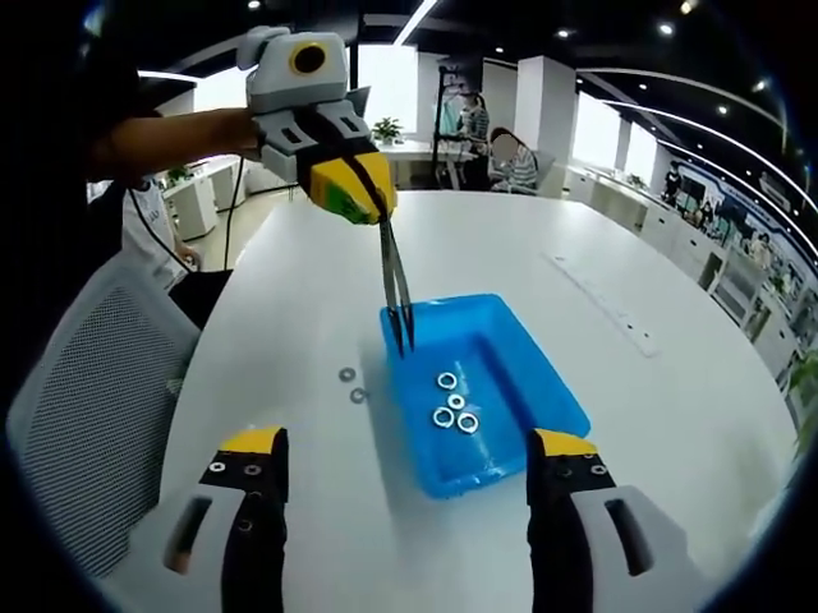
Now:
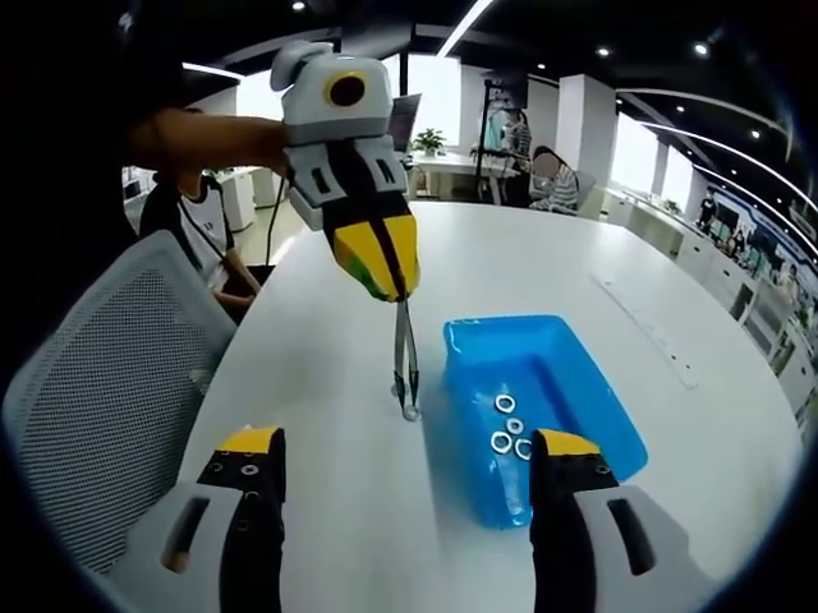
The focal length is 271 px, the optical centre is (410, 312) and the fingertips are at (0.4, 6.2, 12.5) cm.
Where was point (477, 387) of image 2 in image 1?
[418, 366]
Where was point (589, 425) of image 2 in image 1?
[533, 400]
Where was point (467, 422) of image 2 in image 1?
[408, 399]
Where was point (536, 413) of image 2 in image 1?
[478, 389]
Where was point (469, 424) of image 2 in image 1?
[411, 402]
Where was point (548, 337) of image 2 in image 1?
[487, 315]
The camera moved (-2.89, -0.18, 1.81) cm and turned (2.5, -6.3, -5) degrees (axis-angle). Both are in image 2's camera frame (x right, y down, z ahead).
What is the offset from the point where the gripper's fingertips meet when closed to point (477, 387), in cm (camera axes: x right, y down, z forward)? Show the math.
Same point in image 1: (418, 366)
Lens distortion: too large to triangulate
Depth ≈ 23.3 cm
Right of the camera ≈ 6.1 cm
Down from the camera ≈ 6.8 cm
From the fingertips = (right, down, depth) − fingertips = (6.1, 6.8, 23.3) − (0.4, 6.2, 12.5) = (5.7, 0.6, 10.8) cm
Between the fingers? no
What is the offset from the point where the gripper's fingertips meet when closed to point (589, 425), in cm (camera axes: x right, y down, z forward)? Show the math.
Same point in image 1: (533, 400)
Lens distortion: too large to triangulate
Depth ≈ 17.5 cm
Right of the camera ≈ 15.0 cm
Down from the camera ≈ 9.5 cm
From the fingertips = (right, down, depth) − fingertips = (15.0, 9.5, 17.5) − (0.4, 6.2, 12.5) = (14.6, 3.3, 5.0) cm
Between the fingers? no
